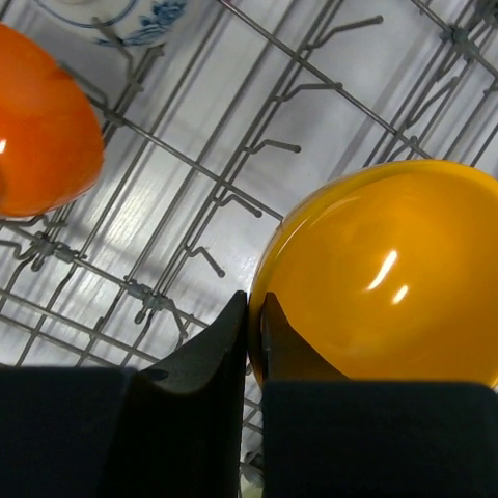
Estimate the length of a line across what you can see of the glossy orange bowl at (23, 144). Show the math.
True size ≈ 9.5 cm
Edges: (22, 35), (22, 216)
Size in pixels = 216 - 35 = 181 px
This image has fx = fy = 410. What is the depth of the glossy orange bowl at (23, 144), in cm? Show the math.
Depth = focal length · true size / size in pixels = 410 · 9.5 / 181 = 21.5 cm
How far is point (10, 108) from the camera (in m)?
0.199
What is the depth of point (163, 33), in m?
0.234
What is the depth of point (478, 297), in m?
0.172
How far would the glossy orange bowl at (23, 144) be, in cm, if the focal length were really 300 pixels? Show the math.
Depth = focal length · true size / size in pixels = 300 · 9.5 / 181 = 15.7 cm
